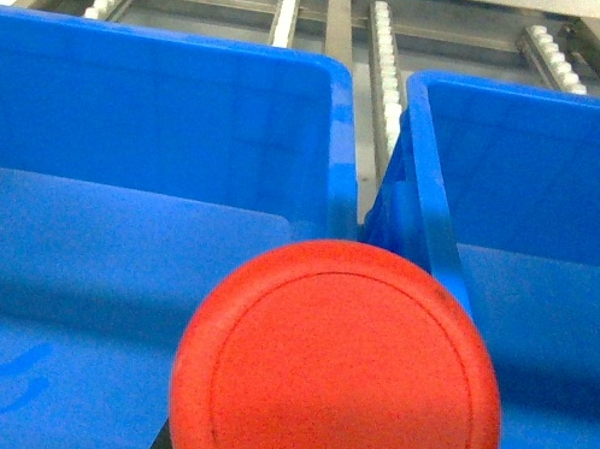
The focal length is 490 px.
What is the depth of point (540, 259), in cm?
45.1
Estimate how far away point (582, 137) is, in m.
0.357
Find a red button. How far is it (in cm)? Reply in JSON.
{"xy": [336, 389], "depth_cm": 6.4}
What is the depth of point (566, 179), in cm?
38.4
